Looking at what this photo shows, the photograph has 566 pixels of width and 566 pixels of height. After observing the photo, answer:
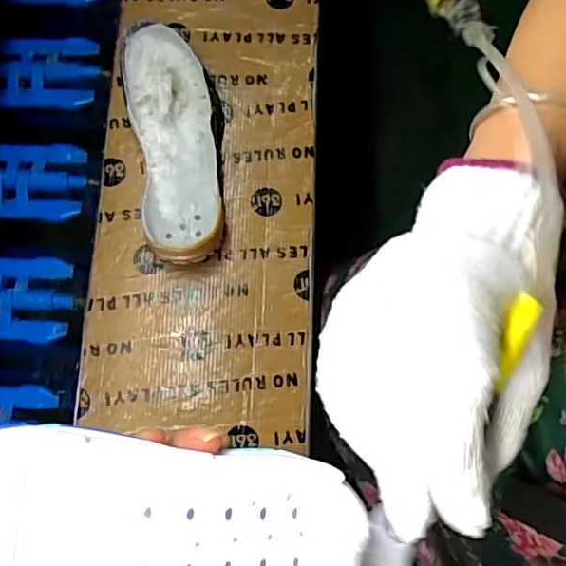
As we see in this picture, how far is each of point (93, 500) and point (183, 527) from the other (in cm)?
4.4

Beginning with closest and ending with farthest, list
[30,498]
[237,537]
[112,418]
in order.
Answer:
[30,498] < [237,537] < [112,418]

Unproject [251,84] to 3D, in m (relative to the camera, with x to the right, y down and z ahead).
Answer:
(-0.037, -0.229, 0.665)

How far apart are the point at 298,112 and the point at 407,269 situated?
441mm

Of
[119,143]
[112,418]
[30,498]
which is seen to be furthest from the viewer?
[119,143]

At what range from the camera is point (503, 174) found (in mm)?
262

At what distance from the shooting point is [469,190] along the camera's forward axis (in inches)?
10.64

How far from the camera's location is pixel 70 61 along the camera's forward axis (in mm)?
699

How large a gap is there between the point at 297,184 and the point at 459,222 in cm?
39.2

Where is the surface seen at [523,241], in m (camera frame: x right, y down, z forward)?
(0.099, -0.017, 0.243)

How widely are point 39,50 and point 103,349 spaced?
1.288 feet

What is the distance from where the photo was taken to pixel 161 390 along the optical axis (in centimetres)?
58.8

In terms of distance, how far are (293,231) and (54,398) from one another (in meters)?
0.315

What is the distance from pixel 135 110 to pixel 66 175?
12.0 cm

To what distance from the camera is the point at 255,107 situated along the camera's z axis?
2.164ft

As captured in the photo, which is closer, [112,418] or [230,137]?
[112,418]

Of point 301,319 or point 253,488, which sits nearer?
point 253,488

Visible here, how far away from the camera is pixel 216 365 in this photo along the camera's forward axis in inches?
23.48

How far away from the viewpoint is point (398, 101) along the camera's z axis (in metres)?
1.209

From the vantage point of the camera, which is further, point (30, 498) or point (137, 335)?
point (137, 335)

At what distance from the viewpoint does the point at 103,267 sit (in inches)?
24.05

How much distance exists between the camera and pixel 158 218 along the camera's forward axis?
0.594m

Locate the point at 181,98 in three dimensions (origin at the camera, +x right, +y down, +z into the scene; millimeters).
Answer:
(-112, -204, 630)
